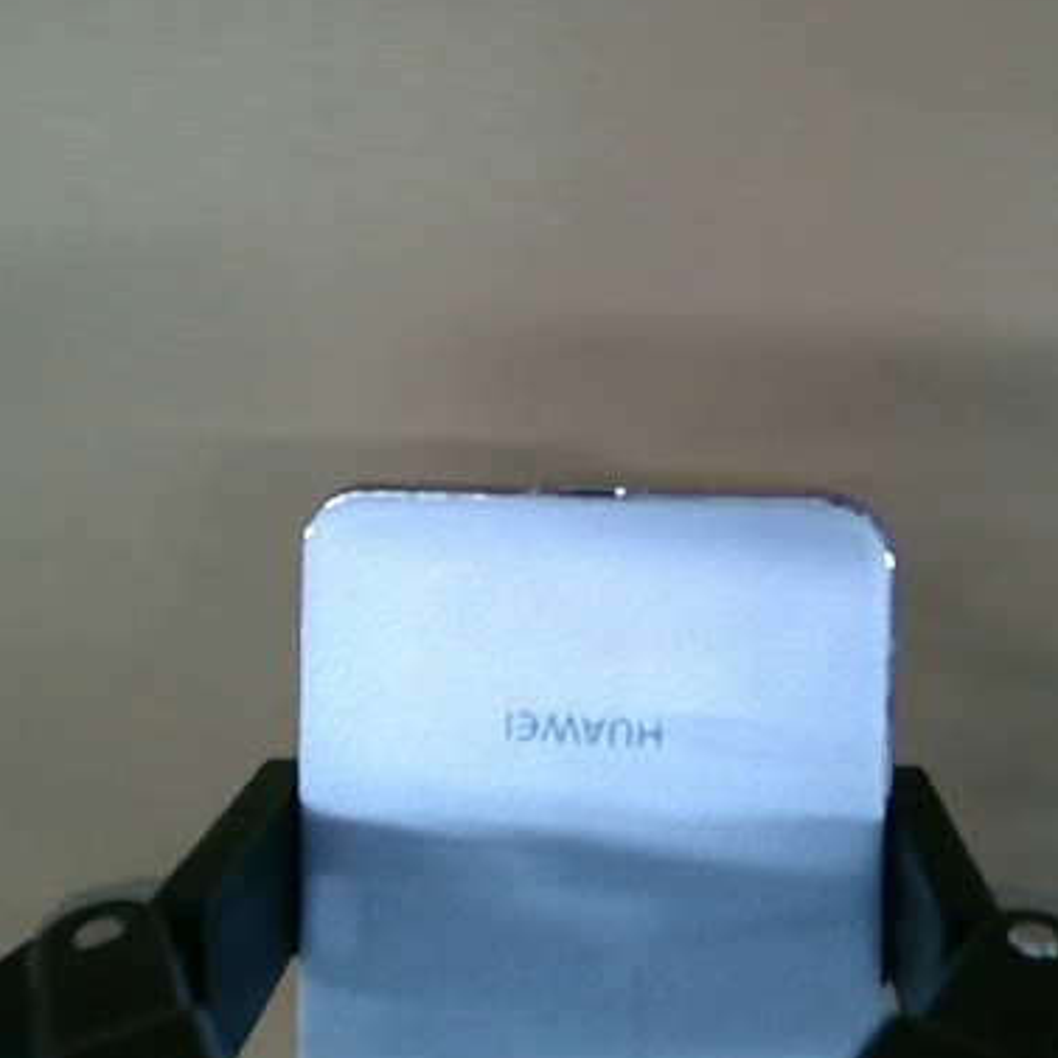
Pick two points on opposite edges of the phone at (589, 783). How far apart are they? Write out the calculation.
True size ≈ 7.2 cm
Opposite edges: (300, 782), (886, 786)
Size in pixels = √((886 - 300)² + (786 - 782)²) = 586 px
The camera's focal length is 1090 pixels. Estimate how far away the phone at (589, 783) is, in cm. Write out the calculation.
Distance from the camera = focal length × true size / size in pixels = 1090 × 7.2 / 586 = 13.4 cm
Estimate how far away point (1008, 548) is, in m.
0.207
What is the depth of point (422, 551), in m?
0.133
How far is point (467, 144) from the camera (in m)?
0.193
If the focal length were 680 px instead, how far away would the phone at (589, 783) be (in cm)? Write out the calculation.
Distance from the camera = focal length × true size / size in pixels = 680 × 7.2 / 586 = 8.4 cm
